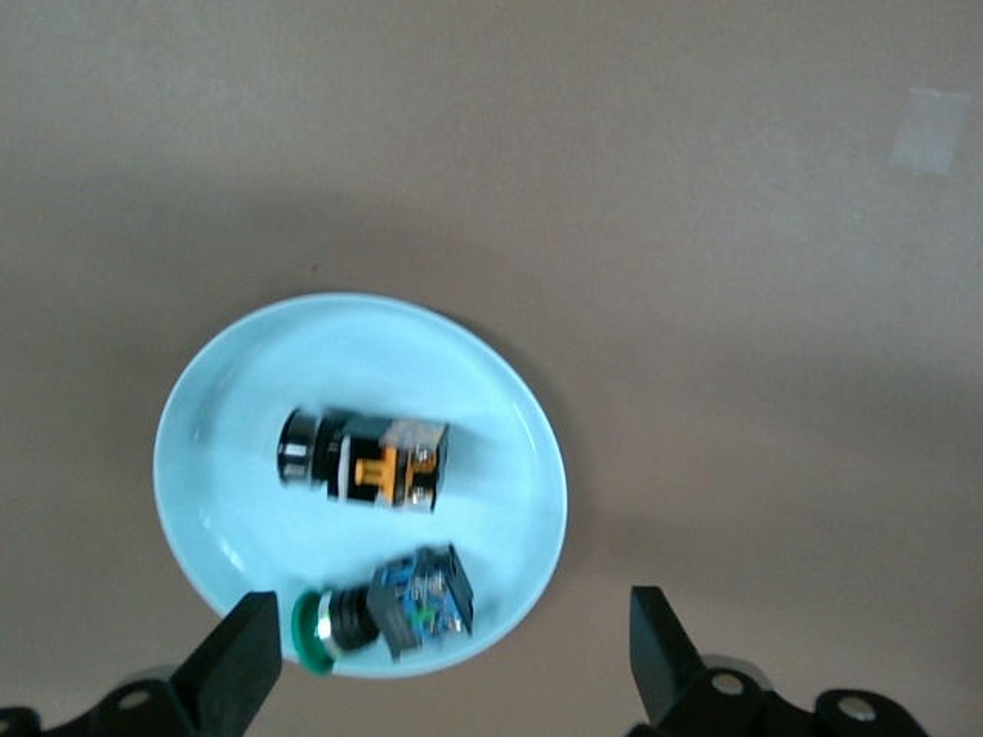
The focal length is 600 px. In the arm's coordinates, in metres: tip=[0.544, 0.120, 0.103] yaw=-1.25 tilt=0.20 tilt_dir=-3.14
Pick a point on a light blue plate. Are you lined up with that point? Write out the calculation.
Light blue plate: pixel (243, 533)
Spot straight below the gripper: (488, 443)
Error right in the image ≈ -0.121 m
Error up in the image ≈ -0.046 m
Image right, in the arm's axes = (cos(yaw), sin(yaw)) = (cos(-1.25), sin(-1.25)) = (0.315, -0.949)
Image up, in the arm's axes = (-sin(yaw), cos(yaw)) = (0.949, 0.315)
Move = error right × image right + error up × image up = -0.121 × (0.315, -0.949) + (-0.046) × (0.949, 0.315) = (-0.082, 0.100) m
New position = tip + move = (0.544, 0.120) + (-0.082, 0.100) = (0.462, 0.220) m
Distance to move = √((-0.082)² + 0.100²) = 0.129 m
Lined up (within 0.02 m)? 0.129 ≥ 0.02, so no
